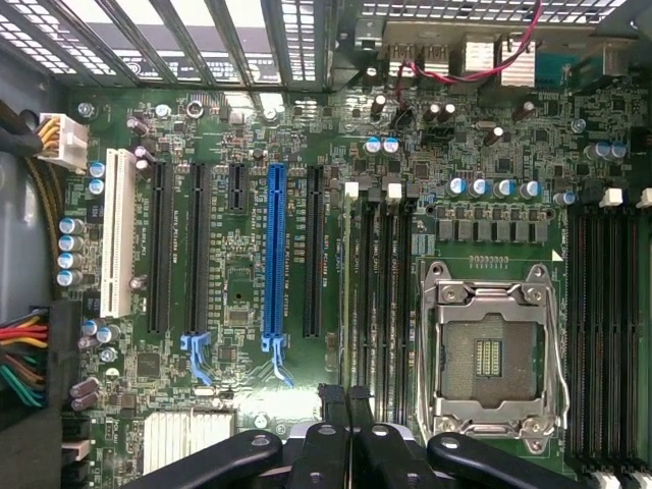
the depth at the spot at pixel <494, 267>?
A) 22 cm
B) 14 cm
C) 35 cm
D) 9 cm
A

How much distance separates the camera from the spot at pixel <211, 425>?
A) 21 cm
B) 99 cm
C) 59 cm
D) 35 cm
A

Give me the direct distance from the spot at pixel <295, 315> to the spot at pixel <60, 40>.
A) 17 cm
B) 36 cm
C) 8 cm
A

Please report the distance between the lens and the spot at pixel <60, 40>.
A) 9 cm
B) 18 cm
B

